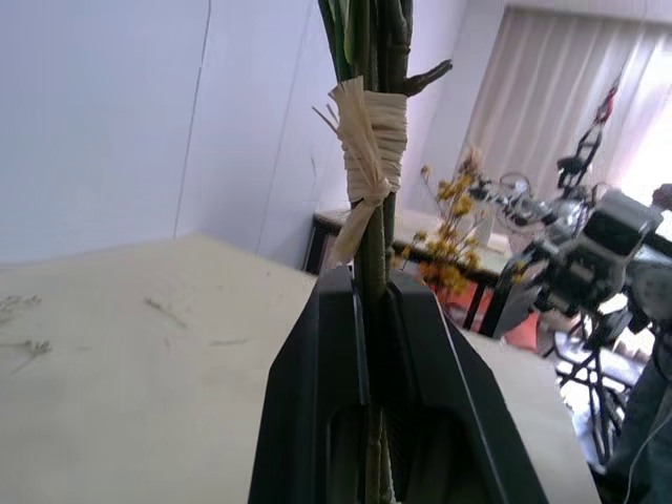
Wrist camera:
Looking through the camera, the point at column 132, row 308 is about 21.0 inches away.
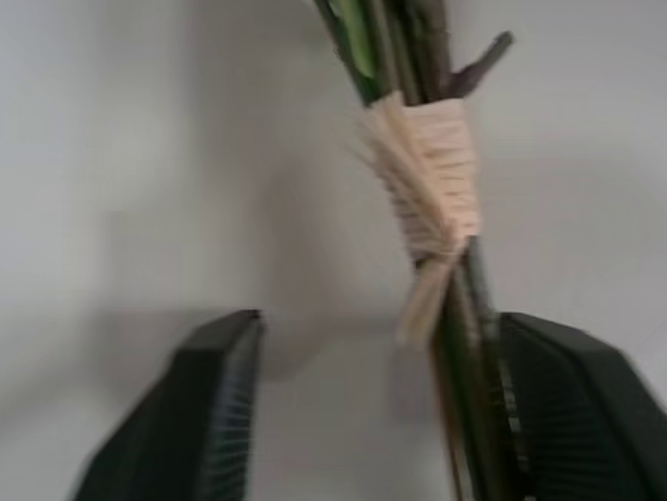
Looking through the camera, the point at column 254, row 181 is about 4.4 inches away.
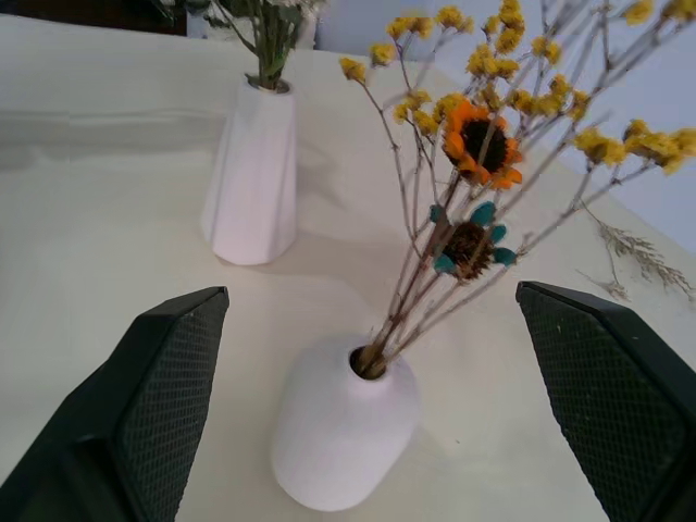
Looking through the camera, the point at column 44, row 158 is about 15.9 inches away.
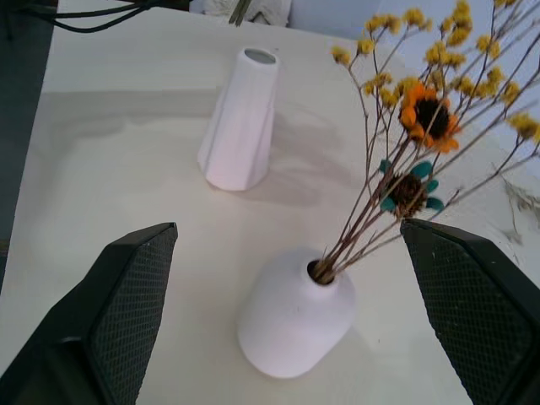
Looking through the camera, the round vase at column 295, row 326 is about 8.2 inches away.
